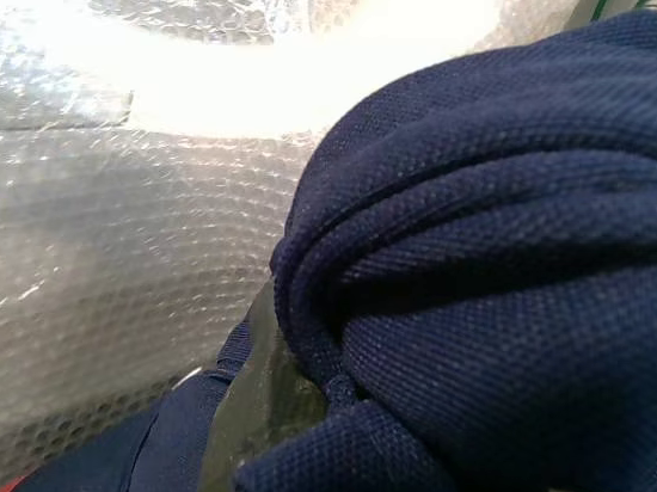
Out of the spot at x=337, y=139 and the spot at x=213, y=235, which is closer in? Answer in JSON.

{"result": "spot at x=337, y=139"}

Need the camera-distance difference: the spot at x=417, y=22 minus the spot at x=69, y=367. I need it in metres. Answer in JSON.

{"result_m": 0.050}

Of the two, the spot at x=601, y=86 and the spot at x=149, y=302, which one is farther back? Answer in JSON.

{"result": "spot at x=149, y=302"}

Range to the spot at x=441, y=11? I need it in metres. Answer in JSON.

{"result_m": 0.295}

